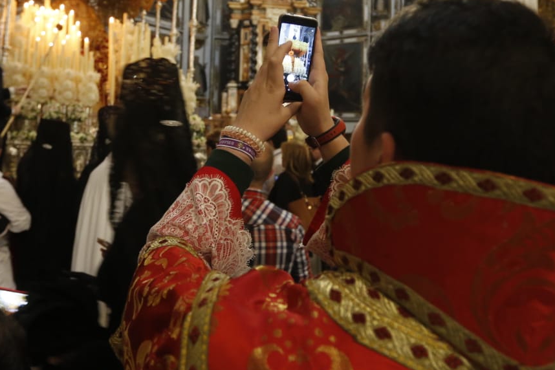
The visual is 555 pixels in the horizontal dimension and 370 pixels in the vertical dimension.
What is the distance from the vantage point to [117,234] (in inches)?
76.8

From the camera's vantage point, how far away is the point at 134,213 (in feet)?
6.43

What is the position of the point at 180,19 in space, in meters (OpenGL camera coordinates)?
(-3.31, 5.62, -18.66)

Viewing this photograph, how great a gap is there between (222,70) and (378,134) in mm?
18771

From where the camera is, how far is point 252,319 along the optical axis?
0.74 metres

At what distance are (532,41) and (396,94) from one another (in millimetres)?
185

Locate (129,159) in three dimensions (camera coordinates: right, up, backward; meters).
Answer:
(-0.54, 0.10, -2.05)

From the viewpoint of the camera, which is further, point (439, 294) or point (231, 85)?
point (231, 85)

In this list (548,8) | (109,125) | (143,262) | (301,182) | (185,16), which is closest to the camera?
(143,262)

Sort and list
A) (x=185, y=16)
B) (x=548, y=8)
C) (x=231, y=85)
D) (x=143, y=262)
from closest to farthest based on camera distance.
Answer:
(x=143, y=262) → (x=548, y=8) → (x=231, y=85) → (x=185, y=16)

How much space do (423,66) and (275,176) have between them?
417 centimetres

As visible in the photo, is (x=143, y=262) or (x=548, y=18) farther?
(x=143, y=262)

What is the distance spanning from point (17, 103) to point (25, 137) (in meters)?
0.41

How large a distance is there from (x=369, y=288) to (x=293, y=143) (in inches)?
138

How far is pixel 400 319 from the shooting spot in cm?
72

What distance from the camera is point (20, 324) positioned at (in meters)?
1.33

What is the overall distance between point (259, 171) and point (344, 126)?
72.3 inches

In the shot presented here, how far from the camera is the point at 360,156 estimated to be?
2.78 ft

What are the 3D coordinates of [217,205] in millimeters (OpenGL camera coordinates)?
(-103, -33, -962)

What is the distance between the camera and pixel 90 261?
2902 millimetres

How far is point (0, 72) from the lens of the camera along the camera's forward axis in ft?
16.0

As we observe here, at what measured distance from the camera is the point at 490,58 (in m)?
0.70

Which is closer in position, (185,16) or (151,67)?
(151,67)
